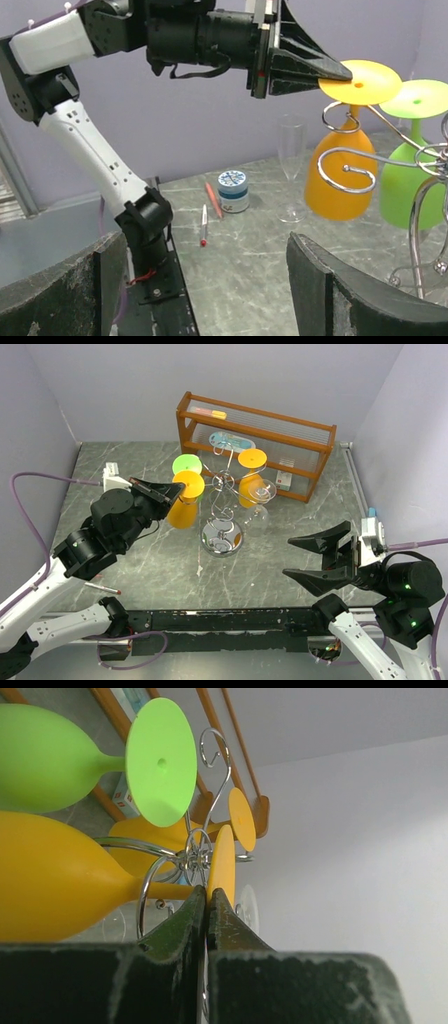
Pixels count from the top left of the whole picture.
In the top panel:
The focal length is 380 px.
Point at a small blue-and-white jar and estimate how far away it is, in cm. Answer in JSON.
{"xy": [232, 191], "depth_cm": 78.8}
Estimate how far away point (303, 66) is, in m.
0.359
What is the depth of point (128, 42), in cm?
40.2
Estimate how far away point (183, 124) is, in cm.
89.2
